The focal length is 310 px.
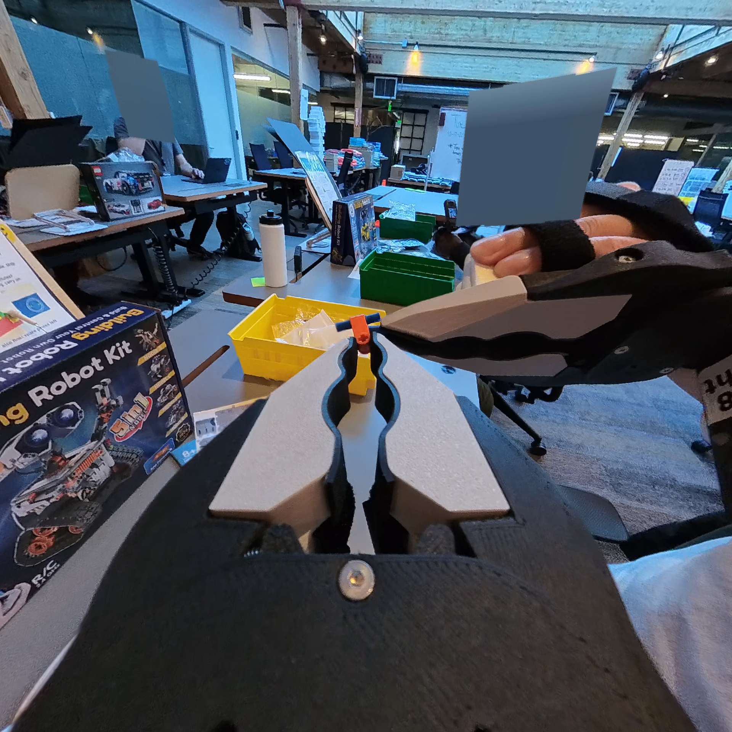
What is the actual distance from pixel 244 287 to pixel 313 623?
1043 mm

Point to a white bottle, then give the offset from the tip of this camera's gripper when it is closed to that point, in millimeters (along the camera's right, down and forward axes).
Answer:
[273, 249], offset (-279, -337, 775)

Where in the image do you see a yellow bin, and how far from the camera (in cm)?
(277, 352), 59.5 cm

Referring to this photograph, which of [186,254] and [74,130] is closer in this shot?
[74,130]

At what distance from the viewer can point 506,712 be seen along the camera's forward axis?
38 mm

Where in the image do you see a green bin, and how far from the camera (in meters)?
[404, 277], 0.894 meters

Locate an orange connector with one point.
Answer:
[361,336]

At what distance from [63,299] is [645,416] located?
244.0 cm

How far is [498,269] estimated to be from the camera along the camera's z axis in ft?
0.475

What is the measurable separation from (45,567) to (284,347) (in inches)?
15.86

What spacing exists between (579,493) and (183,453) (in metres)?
0.718

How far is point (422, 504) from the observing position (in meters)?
0.066

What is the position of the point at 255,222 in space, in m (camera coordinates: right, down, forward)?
(-1.718, -2.229, 4.782)

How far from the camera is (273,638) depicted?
0.145ft

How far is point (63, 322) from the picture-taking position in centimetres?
41.8

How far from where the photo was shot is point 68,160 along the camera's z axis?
143.0cm

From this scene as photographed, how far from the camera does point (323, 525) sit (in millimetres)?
405

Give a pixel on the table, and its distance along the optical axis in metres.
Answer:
[206, 380], 0.625 metres

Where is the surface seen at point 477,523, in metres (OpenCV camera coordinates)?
(0.023, 0.032, 0.062)

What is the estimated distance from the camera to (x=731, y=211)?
3.562 metres

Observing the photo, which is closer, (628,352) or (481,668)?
(481,668)

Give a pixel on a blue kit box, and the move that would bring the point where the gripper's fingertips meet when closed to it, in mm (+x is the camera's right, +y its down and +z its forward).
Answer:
[85, 416], offset (-299, 68, 175)

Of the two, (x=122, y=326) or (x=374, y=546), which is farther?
(x=374, y=546)
